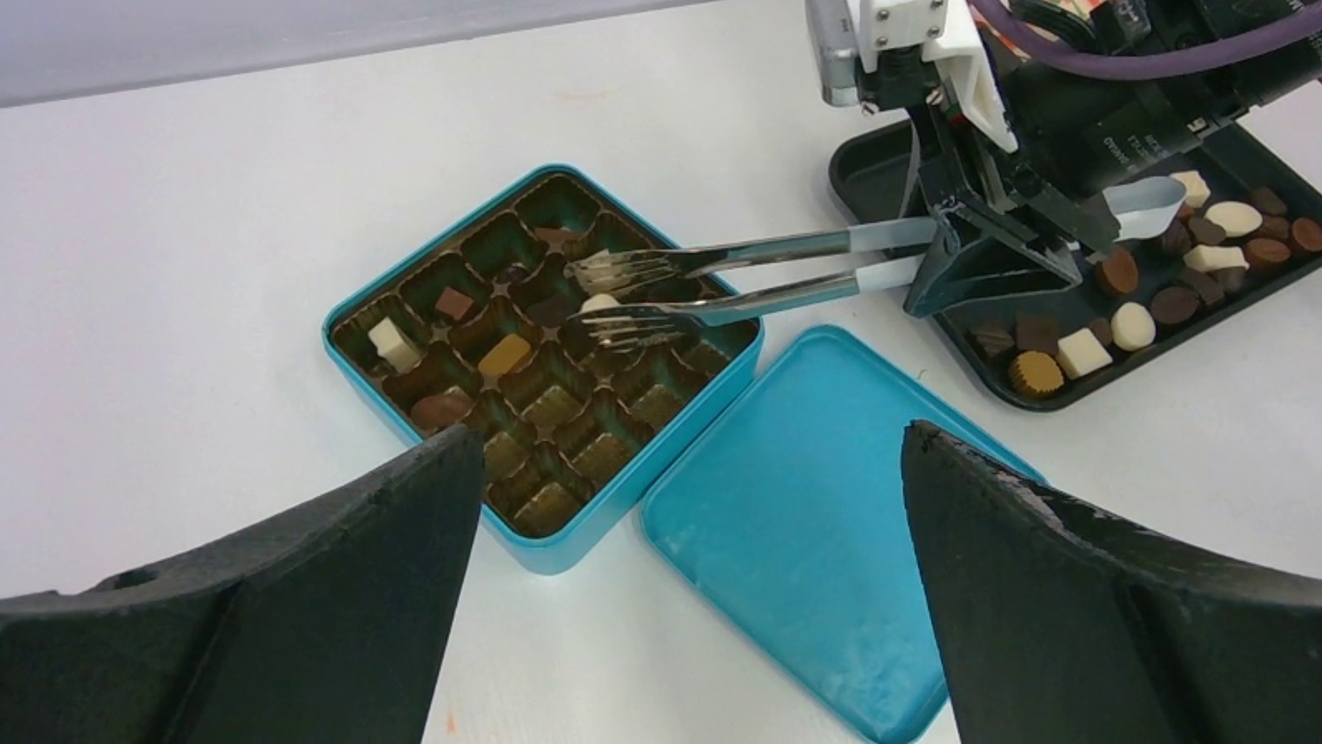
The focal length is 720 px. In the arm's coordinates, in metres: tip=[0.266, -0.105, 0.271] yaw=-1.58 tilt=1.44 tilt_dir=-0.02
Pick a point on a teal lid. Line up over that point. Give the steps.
Teal lid: pixel (774, 506)
Spot straight below the gripper: (667, 647)
Gap right in the image ≈ 0.060 m
Gap up in the image ≈ 0.075 m
Image right, in the arm's axes = (cos(yaw), sin(yaw)) = (cos(-1.58), sin(-1.58)) = (-0.009, -1.000)
Image up, in the arm's axes = (-sin(yaw), cos(yaw)) = (1.000, -0.009)
Move = gap right × image right + gap up × image up = 0.060 × (-0.009, -1.000) + 0.075 × (1.000, -0.009) = (0.074, -0.061) m
Goal = tip + move = (0.266, -0.105) + (0.074, -0.061) = (0.340, -0.166) m
Length of the move = √(0.074² + (-0.061)²) = 0.096 m
Lined up before moving (within 0.02 m)? 0.096 ≥ 0.02, so no
